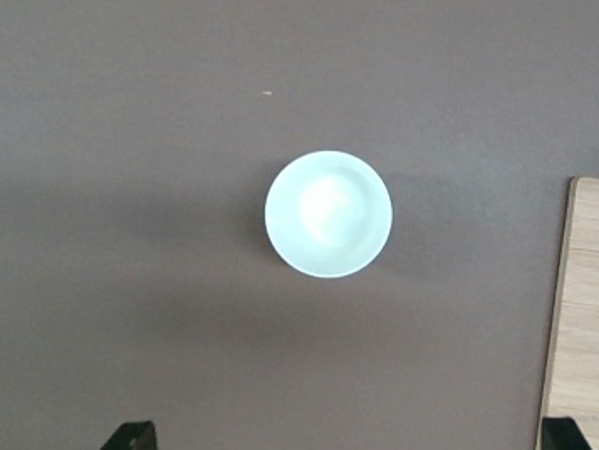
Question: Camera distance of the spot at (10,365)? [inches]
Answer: Approx. 19.7 inches

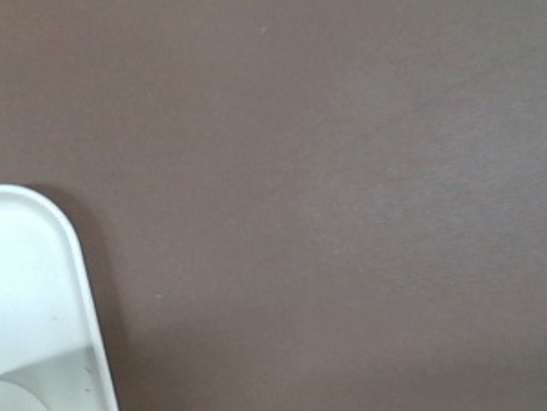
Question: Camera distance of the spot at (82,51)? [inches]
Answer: Approx. 11.8 inches

